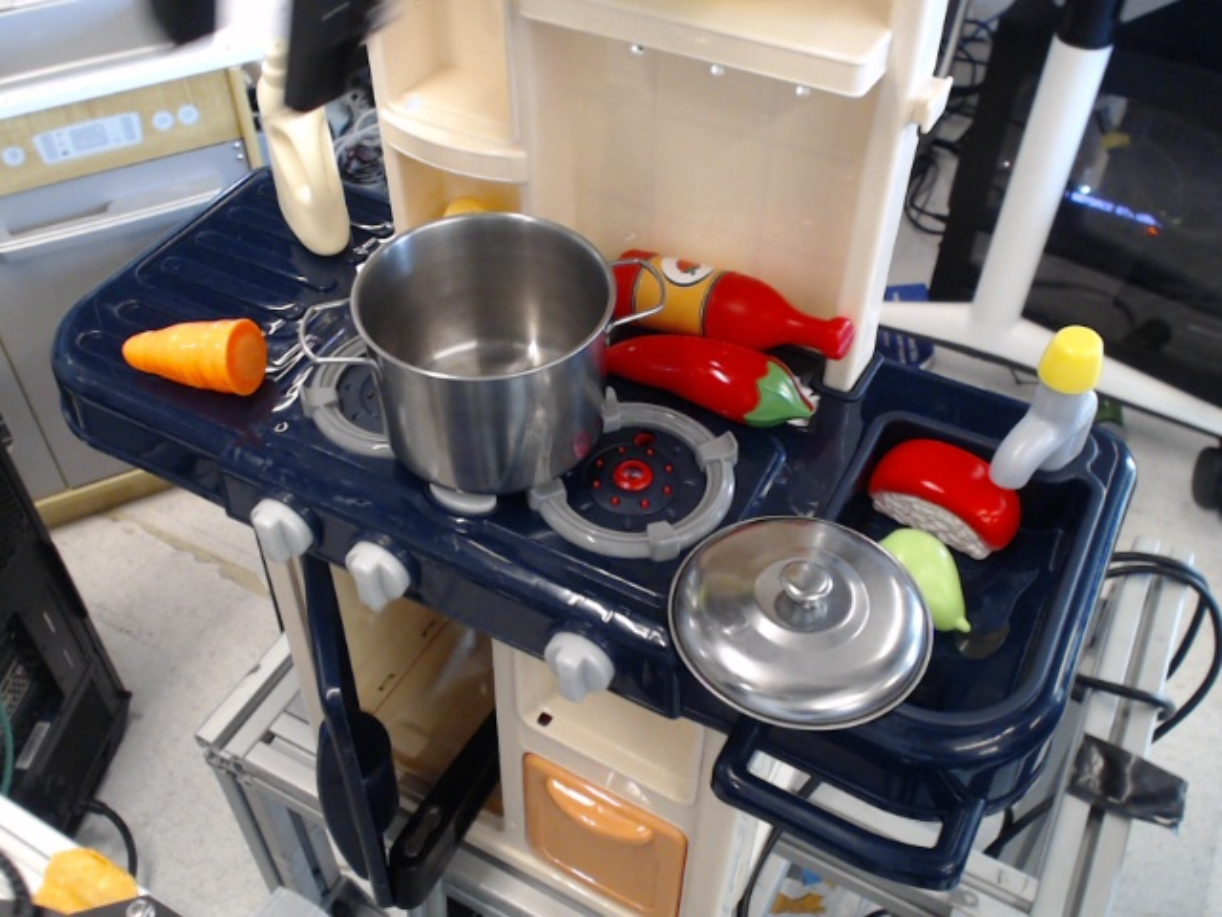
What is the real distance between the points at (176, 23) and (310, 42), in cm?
6.2
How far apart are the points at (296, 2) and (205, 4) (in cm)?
6.2
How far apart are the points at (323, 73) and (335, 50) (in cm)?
1.5
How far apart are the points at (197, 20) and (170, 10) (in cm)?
1.4
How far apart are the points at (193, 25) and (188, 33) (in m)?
0.003
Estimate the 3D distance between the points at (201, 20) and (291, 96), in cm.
5.4
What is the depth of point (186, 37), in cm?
39.1
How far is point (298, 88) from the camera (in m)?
0.368
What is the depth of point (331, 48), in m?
0.357
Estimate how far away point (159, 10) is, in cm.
37.8
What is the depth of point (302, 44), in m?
0.356
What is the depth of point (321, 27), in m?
0.349
